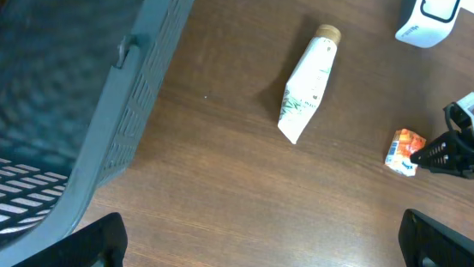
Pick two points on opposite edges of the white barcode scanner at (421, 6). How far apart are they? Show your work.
Real span ≈ 10.2 cm
Endpoints: (402, 2), (456, 15)
Apparent span = √((456 - 402)² + (15 - 2)²) = 56 px
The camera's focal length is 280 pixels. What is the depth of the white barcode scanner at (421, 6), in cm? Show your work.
Distance from the camera = focal length × real span / apparent span = 280 × 10.2 / 56 = 51.0 cm
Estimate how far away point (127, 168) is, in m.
0.437
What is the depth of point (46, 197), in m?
0.312
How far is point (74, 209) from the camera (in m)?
0.188
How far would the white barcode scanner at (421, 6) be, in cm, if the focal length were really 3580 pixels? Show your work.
Distance from the camera = focal length × real span / apparent span = 3580 × 10.2 / 56 = 652.1 cm
